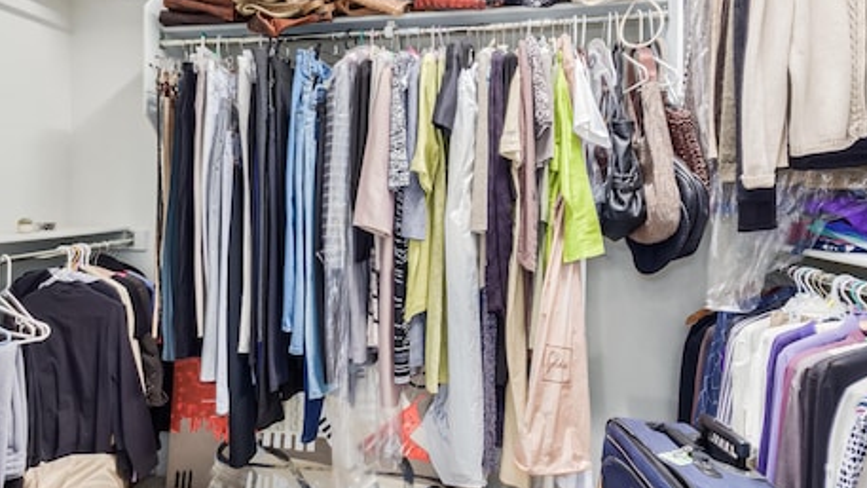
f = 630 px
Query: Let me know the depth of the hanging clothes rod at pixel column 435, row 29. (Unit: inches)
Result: 82.3 in
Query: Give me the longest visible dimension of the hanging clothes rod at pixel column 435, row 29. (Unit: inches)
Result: 63.9 in
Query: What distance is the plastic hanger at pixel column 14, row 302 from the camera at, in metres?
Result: 1.992 m
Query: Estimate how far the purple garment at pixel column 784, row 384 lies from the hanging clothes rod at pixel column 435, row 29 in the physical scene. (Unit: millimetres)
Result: 1396 mm
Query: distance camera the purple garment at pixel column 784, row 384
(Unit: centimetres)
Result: 147.9 cm
